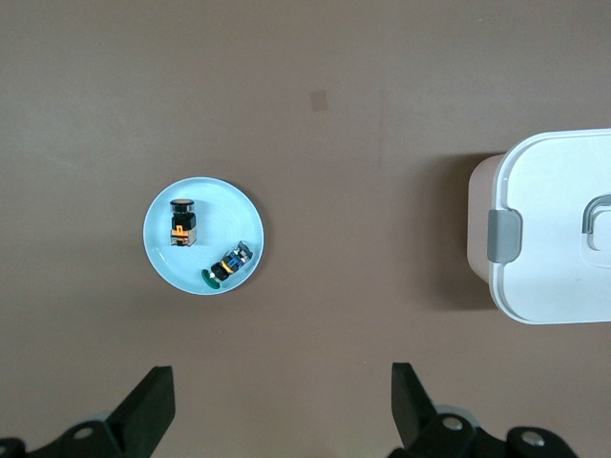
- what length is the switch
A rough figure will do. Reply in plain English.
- I make the switch about 69 millimeters.
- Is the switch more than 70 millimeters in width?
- no
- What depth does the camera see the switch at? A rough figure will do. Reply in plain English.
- That's 551 millimeters.
